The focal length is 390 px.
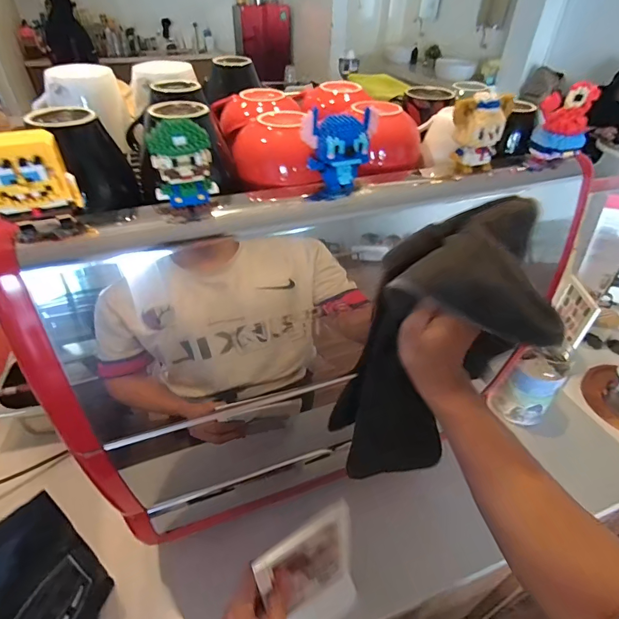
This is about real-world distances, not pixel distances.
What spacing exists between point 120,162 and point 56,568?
453 millimetres

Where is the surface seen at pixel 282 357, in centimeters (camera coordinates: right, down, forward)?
(-5.1, 8.6, 70.9)

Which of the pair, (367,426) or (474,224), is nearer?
(474,224)

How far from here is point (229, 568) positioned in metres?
0.581

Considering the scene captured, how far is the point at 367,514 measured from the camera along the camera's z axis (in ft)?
2.061

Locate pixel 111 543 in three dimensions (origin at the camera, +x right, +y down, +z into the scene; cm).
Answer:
(-28.4, 33.4, 55.7)

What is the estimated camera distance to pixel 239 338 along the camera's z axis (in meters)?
0.673

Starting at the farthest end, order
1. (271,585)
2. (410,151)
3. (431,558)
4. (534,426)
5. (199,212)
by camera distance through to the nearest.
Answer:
(534,426) → (431,558) → (271,585) → (410,151) → (199,212)

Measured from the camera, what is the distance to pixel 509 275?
32.7 centimetres

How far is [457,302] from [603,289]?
0.990m

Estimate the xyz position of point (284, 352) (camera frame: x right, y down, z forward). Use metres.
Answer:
(-0.046, 0.078, 0.706)

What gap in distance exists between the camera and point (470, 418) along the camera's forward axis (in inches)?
14.43

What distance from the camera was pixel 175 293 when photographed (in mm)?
622

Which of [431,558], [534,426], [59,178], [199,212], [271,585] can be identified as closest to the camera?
[59,178]

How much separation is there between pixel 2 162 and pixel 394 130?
30.4 centimetres

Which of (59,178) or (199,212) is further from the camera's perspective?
(199,212)

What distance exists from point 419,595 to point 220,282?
56.2cm

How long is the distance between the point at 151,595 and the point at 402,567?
14.36 inches

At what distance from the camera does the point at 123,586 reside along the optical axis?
1.767 ft

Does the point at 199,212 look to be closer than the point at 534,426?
Yes

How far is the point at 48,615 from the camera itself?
0.439 metres

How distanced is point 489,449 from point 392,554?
14.10 inches

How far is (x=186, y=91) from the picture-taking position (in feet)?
1.150
